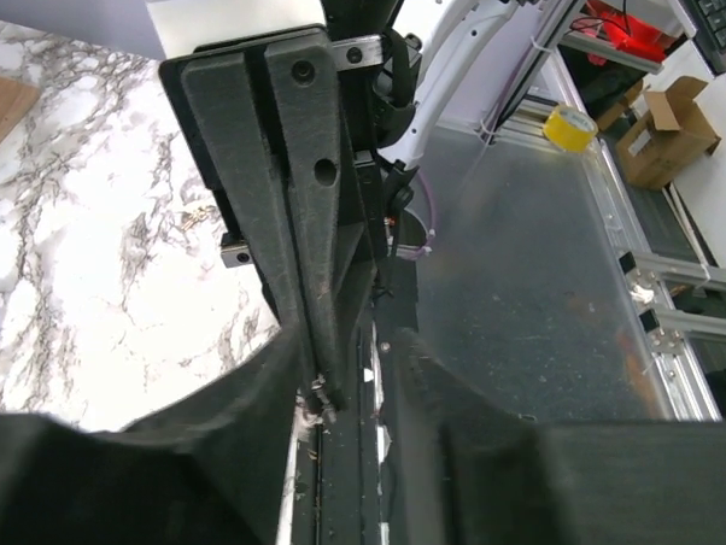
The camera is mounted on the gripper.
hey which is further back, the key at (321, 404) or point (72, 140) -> Point (72, 140)
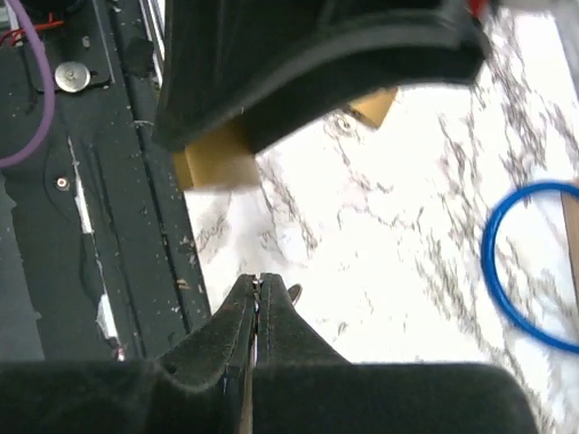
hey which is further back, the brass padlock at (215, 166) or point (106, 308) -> Point (106, 308)
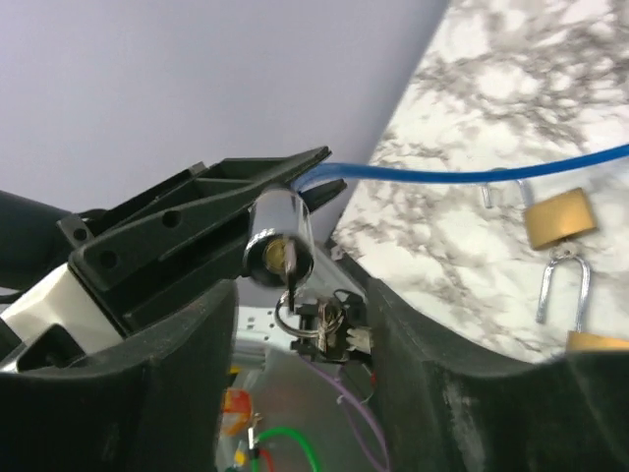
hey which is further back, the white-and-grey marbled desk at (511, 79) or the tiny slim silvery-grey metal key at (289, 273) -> The white-and-grey marbled desk
